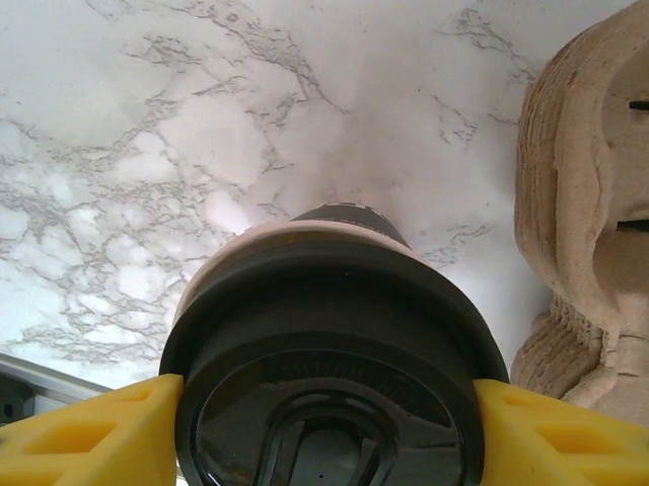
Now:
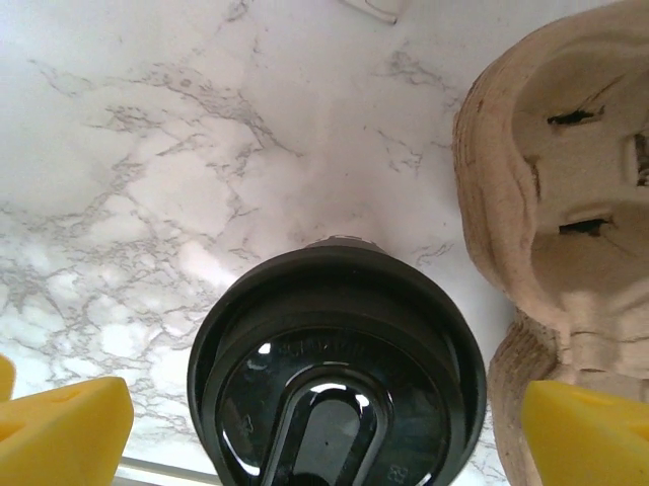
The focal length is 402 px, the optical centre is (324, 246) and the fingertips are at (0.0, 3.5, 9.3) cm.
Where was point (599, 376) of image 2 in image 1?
[631, 380]
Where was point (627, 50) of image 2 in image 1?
out of view
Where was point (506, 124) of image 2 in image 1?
[598, 101]
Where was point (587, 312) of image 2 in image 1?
[639, 316]
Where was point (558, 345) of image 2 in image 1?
[603, 346]
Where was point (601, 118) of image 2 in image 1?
out of view
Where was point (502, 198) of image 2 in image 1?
[578, 184]
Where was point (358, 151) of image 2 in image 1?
[408, 115]
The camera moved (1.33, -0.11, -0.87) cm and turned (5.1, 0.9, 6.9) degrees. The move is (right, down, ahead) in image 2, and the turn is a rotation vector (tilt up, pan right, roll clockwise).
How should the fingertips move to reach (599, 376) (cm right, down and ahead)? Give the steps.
Match in image 1: (631, 380)
Lens distortion: small
Without the rotation = (631, 380) rotated by (-5.1, -0.9, -6.9) degrees = (646, 380)
Shift in x = 646 - 599 = 47 px
Pixels from centre = 646 - 324 = 322 px
Depth = (focal length × move right - pixels from centre × move ahead) / shift = (402 × 1.33 - 322 × (-0.87)) / 47 = (534.66 - (-280.14)) / 47 = 814.8 / 47 = 17.3 cm
Right of the camera ≈ 12.0 cm
Down from the camera ≈ 5.7 cm
From the fingertips = (right, down, depth) - fingertips = (12.0, 5.7, 17.3) - (0.0, 3.5, 9.3) = (12.0, 2.2, 8.0) cm
Would the fingertips close on that exact spot? no
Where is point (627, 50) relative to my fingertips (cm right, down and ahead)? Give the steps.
Match in image 1: out of view, so can't triangulate
Depth by eye ≈ 12.0 cm
Right of the camera = (x - centre x) × depth / focal length = (627 - 324) × 12.0 / 402 = 9.0 cm
Down from the camera = (y - centre y) × depth / focal length = (50 - 246) × 12.0 / 402 = -5.9 cm
From the fingertips = (right, down, depth) - fingertips = (9.0, -5.9, 12.0) - (0.0, 3.5, 9.3) = (9.0, -9.4, 2.7) cm
Would the fingertips close on that exact spot? no
